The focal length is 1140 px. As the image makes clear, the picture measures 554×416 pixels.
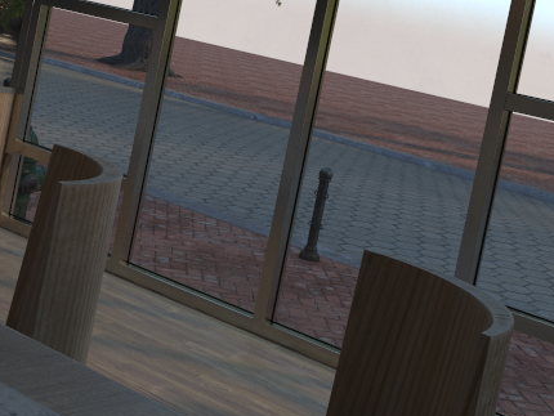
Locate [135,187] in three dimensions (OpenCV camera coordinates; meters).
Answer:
(-0.72, -0.11, 5.89)

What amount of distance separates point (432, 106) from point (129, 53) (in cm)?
185

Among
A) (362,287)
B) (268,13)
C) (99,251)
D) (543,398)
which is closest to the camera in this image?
(362,287)

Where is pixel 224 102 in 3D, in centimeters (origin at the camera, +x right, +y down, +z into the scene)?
(-26, -52, 559)

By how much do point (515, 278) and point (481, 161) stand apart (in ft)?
1.60

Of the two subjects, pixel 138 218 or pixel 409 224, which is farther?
pixel 138 218

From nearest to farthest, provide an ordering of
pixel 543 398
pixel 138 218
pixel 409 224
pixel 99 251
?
pixel 99 251 < pixel 543 398 < pixel 409 224 < pixel 138 218

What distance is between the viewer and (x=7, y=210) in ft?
21.5

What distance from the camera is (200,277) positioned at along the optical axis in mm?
5693

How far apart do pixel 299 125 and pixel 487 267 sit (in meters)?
1.10

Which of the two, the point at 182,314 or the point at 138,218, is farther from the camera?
the point at 138,218

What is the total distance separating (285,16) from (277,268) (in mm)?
1182

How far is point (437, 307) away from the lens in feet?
5.92

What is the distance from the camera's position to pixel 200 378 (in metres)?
4.65

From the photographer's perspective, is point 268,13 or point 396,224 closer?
point 396,224

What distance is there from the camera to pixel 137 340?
16.3 ft

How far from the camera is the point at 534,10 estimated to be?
15.1ft

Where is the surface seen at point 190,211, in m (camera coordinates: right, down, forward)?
(-0.43, 0.02, 5.73)

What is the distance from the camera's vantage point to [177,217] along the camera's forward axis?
5.78 metres

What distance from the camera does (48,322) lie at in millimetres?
2017

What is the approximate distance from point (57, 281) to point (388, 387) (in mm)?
594

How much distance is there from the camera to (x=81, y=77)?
6202mm

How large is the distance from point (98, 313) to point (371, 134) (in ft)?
4.80
